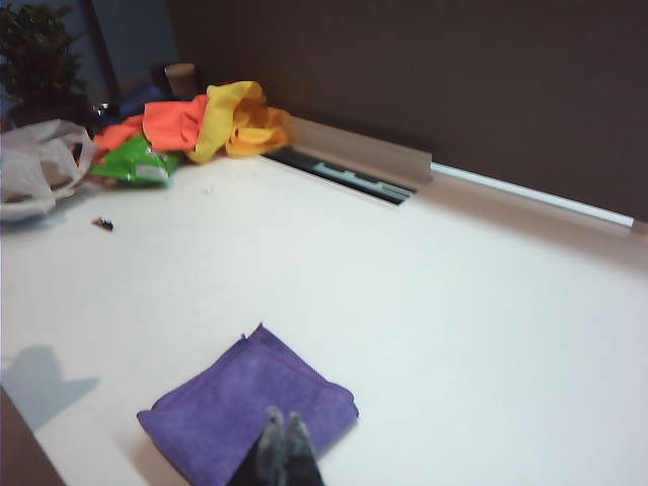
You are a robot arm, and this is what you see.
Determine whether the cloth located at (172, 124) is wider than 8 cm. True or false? true
